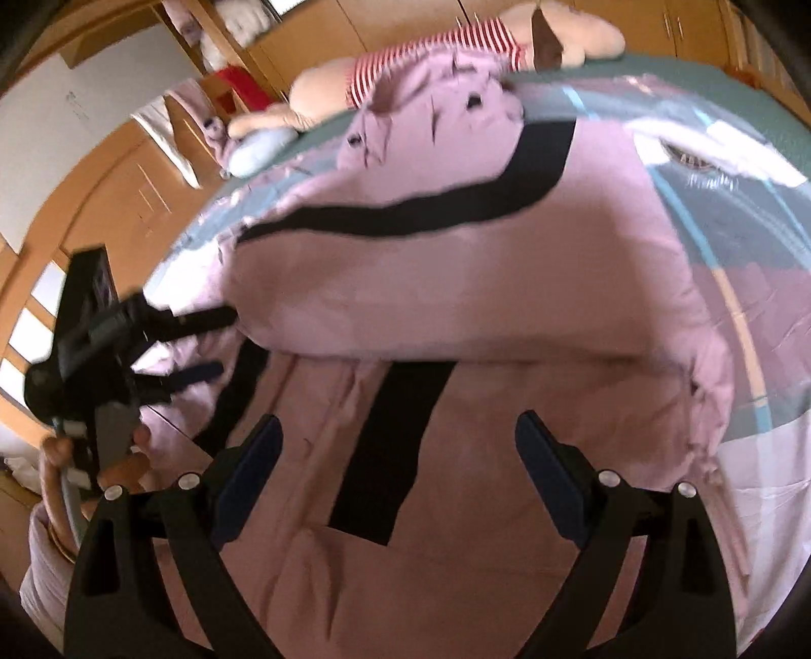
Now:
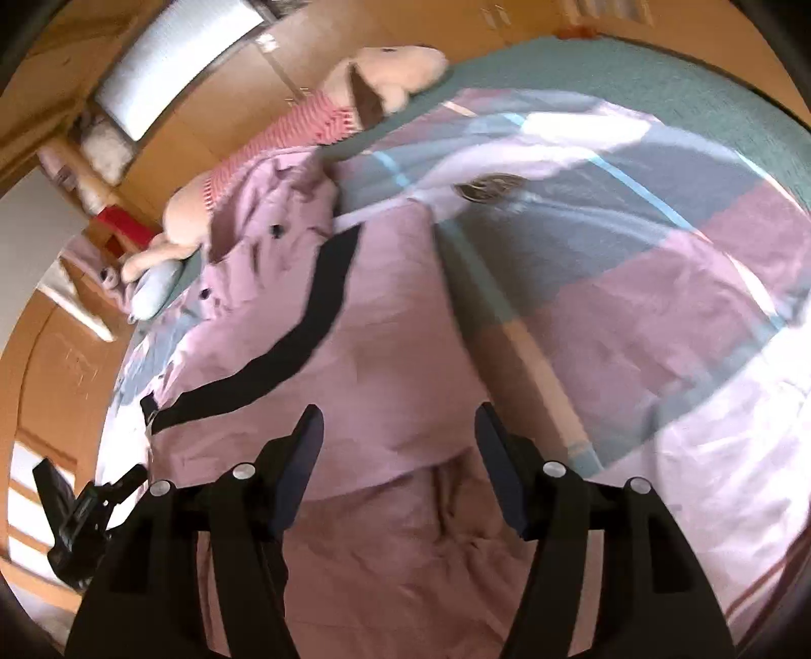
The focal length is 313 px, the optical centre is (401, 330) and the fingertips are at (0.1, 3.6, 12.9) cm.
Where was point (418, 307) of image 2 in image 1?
[646, 214]
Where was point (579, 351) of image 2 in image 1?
[769, 321]
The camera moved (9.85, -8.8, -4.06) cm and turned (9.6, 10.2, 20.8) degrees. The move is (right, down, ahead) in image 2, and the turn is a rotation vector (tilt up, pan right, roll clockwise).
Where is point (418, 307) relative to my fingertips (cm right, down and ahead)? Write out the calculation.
Match in image 1: (646, 214)
Lens distortion: too large to triangulate
Depth by eye ≈ 23.3 cm
Right of the camera = (x − centre x) × depth / focal length = (418 − 401) × 23.3 / 313 = 1.3 cm
Down from the camera = (y − centre y) × depth / focal length = (307 − 330) × 23.3 / 313 = -1.7 cm
From the fingertips = (right, down, depth) − fingertips = (1.3, -1.7, 23.3) − (0.1, 3.6, 12.9) = (1.2, -5.3, 10.4) cm
Between the fingers? no
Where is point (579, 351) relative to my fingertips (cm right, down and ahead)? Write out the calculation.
Match in image 1: (769, 321)
Lens distortion: too large to triangulate
Depth by eye ≈ 18.9 cm
Right of the camera ≈ 12.2 cm
Down from the camera ≈ 1.4 cm
From the fingertips = (right, down, depth) − fingertips = (12.2, 1.4, 18.9) − (0.1, 3.6, 12.9) = (12.1, -2.2, 6.0) cm
Between the fingers? no
